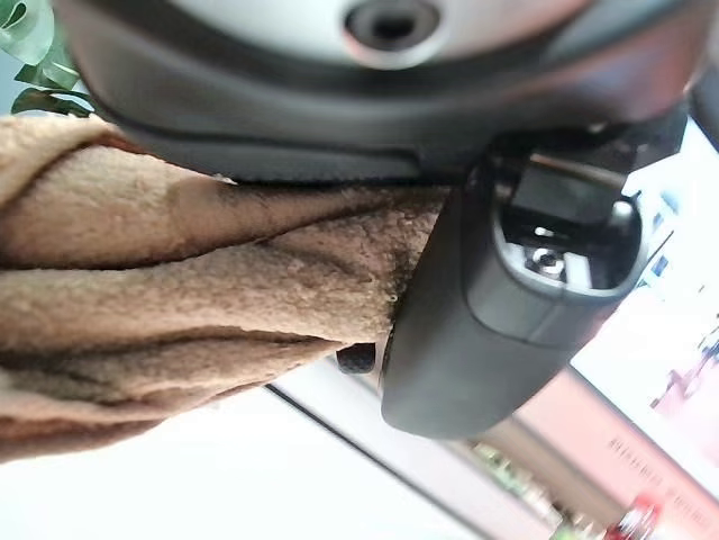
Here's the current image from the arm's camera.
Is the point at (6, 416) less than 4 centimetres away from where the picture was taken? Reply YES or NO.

NO

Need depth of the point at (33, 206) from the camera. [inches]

The point at (33, 206) sits about 2.8 inches away.

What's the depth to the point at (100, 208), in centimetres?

The point at (100, 208) sits about 7.0 centimetres away.

